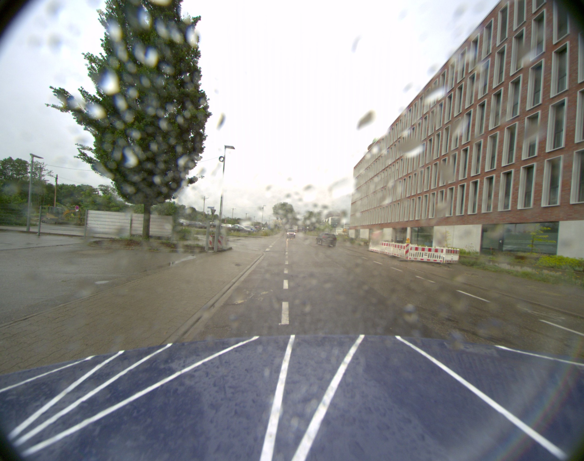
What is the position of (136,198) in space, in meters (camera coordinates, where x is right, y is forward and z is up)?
(-7.84, 10.28, 1.71)

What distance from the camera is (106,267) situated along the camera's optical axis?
6.50 meters

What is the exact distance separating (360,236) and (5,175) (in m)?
129

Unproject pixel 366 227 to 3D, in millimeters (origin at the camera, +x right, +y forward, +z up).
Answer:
(16250, 45717, 1198)

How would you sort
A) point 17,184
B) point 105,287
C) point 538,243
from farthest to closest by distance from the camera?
1. point 17,184
2. point 538,243
3. point 105,287

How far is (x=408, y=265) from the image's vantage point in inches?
464

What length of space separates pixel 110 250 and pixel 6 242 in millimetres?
4879

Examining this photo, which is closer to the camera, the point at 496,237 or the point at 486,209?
the point at 496,237

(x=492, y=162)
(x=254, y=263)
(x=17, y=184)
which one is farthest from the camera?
(x=17, y=184)

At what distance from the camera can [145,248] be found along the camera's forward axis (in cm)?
1026

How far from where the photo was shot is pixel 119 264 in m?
7.05

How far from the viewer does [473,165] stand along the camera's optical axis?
1802 centimetres

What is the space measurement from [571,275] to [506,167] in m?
10.1

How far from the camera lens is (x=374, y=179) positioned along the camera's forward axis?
140 ft

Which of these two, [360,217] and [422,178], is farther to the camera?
[360,217]

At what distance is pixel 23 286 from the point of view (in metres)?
4.45

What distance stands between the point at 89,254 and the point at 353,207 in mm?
55958

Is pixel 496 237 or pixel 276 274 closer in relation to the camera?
pixel 276 274

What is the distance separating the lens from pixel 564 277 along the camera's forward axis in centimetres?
913

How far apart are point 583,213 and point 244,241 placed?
80.6ft

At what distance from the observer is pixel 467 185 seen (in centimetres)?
1858

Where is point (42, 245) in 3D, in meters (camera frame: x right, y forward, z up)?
(-11.86, 9.69, -0.60)

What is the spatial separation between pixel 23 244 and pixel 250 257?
10.4 m
